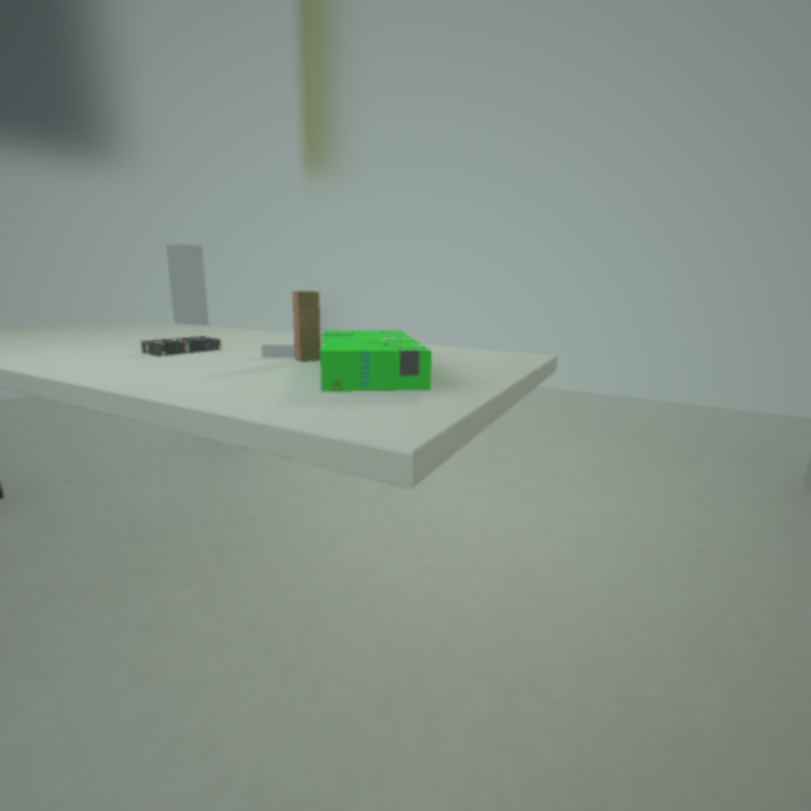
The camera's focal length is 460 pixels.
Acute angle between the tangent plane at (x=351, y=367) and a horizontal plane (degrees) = 90°
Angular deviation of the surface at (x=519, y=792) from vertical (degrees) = 90°
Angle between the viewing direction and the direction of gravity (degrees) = 75°
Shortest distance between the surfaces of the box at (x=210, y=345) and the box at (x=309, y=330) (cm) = 17.6 cm
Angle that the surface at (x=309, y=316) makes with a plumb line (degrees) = 0°
